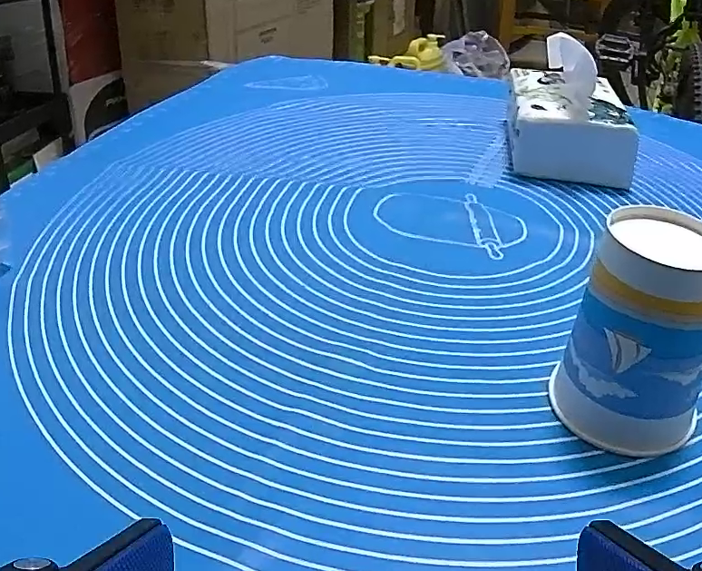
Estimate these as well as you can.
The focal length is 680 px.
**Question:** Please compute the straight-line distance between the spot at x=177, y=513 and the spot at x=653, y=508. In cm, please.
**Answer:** The distance is about 18.4 centimeters.

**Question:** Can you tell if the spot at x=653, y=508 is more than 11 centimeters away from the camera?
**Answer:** yes

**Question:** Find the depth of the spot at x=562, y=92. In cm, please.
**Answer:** It's 49.1 centimeters away.

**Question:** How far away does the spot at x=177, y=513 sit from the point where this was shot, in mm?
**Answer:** It's roughly 240 millimeters from the lens.

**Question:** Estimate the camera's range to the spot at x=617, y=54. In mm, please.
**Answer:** It's roughly 1238 millimeters from the lens.

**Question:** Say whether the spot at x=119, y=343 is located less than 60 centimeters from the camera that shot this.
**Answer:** yes

